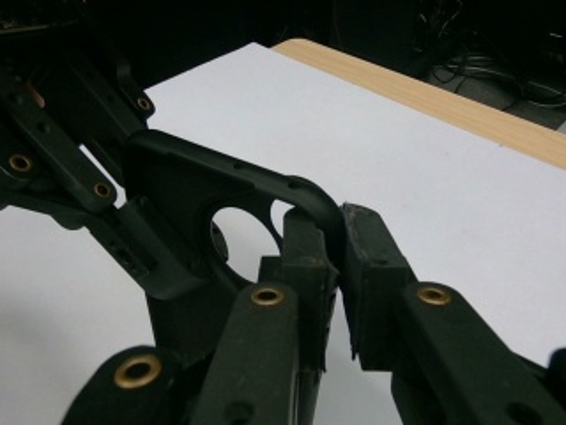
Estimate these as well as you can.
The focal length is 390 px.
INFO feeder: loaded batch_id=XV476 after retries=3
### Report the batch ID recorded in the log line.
The batch ID is XV476.

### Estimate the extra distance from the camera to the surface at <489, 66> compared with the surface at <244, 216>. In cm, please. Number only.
142.6

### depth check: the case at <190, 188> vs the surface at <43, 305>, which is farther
surface at <43, 305>

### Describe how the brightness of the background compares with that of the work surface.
The background is very dark, while the work surface is much brighter.

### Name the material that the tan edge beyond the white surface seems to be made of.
The tan edge seems to be made of wood.

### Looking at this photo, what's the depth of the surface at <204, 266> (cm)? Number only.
13.6

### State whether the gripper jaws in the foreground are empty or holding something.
Holding something

